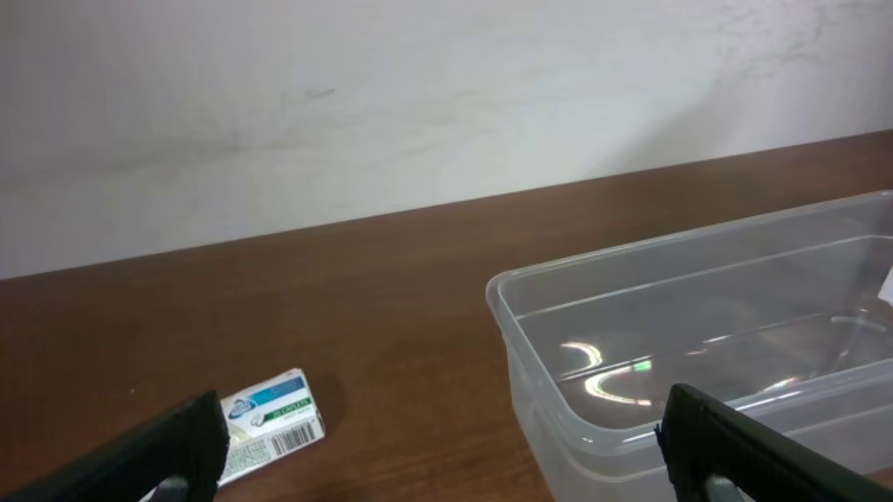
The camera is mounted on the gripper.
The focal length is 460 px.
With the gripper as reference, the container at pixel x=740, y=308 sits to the right.
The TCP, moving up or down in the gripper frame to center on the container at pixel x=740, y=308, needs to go 11cm down.
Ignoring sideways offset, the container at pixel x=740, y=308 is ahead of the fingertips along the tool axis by 21cm.
